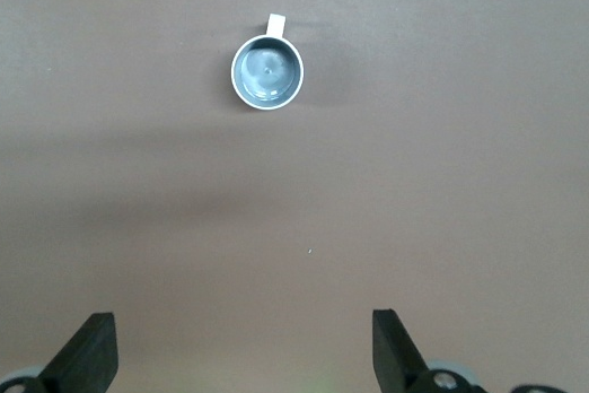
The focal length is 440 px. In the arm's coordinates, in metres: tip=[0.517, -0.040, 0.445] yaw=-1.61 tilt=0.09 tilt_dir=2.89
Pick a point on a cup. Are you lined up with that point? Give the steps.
Cup: pixel (267, 71)
Spot straight below the gripper: (269, 135)
Offset right in the picture: about -0.001 m
Offset up in the picture: about 0.088 m
Picture right, in the arm's axes = (cos(yaw), sin(yaw)) = (cos(-1.61), sin(-1.61)) = (-0.039, -0.999)
Picture up, in the arm's axes = (-sin(yaw), cos(yaw)) = (0.999, -0.039)
Move = offset right * picture right + offset up * picture up = -0.001 * (-0.039, -0.999) + 0.088 * (0.999, -0.039) = (0.088, -0.002) m
New position = tip + move = (0.517, -0.040) + (0.088, -0.002) = (0.605, -0.042) m
Length of the move = sqrt(0.088^2 + (-0.002)^2) = 0.088 m
Lined up (within 0.02 m)? 0.088 >= 0.02, so no
